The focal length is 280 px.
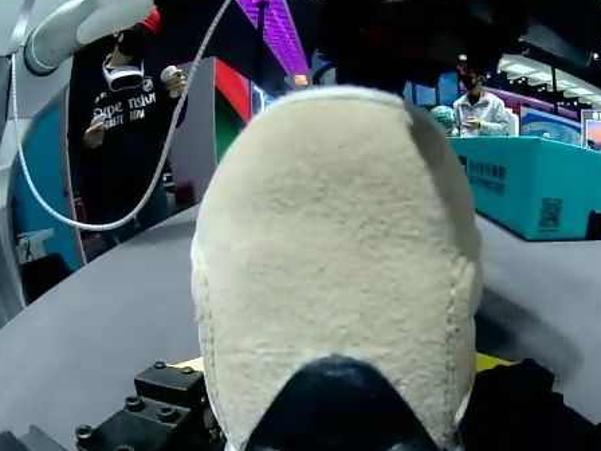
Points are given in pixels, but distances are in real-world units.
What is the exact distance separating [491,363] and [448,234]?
0.056m

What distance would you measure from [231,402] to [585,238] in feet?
1.583

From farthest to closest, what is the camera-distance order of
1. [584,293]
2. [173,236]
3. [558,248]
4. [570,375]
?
1. [173,236]
2. [558,248]
3. [584,293]
4. [570,375]

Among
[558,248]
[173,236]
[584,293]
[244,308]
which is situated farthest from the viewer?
[173,236]

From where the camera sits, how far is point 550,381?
48 millimetres

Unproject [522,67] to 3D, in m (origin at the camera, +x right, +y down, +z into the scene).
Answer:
(4.682, -3.727, 4.152)

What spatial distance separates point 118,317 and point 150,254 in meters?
0.159

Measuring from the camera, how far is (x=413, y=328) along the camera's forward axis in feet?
0.164

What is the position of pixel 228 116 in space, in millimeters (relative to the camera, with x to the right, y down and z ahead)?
(-1380, -2030, 4930)

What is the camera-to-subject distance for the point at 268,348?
0.176 feet

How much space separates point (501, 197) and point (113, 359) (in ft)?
1.638

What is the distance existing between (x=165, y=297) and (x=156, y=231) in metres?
0.266

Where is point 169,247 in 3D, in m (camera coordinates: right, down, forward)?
(-0.182, 0.027, 0.364)

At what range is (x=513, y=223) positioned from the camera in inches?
12.66

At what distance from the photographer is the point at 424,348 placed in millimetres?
50

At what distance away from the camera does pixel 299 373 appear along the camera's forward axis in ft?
0.164

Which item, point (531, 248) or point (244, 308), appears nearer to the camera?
point (244, 308)

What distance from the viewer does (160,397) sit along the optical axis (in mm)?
65

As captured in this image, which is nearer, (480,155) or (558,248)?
(558,248)

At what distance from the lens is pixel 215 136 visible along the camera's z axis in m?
4.628

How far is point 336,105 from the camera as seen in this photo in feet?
0.200

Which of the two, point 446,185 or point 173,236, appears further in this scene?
point 173,236

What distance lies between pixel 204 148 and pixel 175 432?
16.625 ft
